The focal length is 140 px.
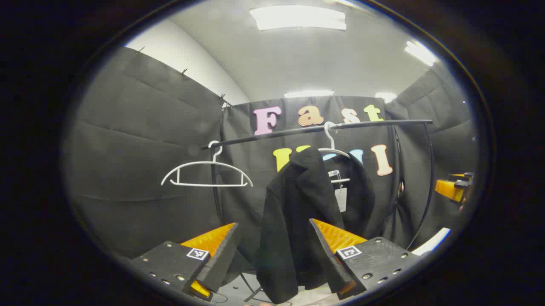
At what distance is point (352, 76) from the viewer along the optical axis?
77.02 inches

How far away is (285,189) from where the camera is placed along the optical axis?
0.28m

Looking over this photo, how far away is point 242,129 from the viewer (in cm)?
133.7

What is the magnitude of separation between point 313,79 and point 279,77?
2.365 ft

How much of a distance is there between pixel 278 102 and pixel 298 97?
23.6cm

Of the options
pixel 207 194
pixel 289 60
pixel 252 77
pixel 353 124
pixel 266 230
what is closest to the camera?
pixel 266 230

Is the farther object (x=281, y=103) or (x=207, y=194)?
(x=281, y=103)

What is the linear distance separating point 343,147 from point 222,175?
1120 mm

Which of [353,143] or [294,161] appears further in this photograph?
[353,143]

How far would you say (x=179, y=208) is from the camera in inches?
26.47

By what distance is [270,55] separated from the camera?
1.77m

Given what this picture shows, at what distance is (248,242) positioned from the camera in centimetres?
91.1

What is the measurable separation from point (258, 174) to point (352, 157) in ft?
2.84

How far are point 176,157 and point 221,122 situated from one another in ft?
2.44

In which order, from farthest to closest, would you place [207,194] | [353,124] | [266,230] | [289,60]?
1. [289,60]
2. [207,194]
3. [353,124]
4. [266,230]

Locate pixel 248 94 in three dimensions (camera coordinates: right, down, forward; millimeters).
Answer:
(-577, -1679, 2997)

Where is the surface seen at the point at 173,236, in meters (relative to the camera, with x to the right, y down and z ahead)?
(-0.622, 0.586, 0.530)

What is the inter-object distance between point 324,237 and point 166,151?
94.2 cm

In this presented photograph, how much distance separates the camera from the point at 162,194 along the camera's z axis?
0.58m

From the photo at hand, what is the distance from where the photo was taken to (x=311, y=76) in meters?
2.26

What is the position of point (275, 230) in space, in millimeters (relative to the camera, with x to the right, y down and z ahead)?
(7, 178, 243)

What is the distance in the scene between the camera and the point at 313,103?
129.0 cm
